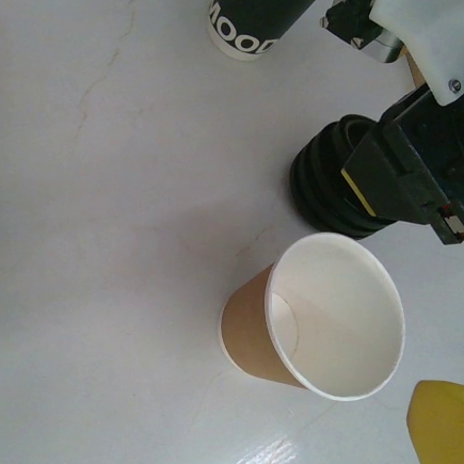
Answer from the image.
### in the picture, is the tan paper cup at (315,323) down or up relative to the black-sided cup at (246,21)?
down

### Which way, right or left, must a person slide the black-sided cup at (246,21) in this image to put it in line with the gripper?
left

### From the gripper, is the tan paper cup at (315,323) toward the left or right edge of the image?
right

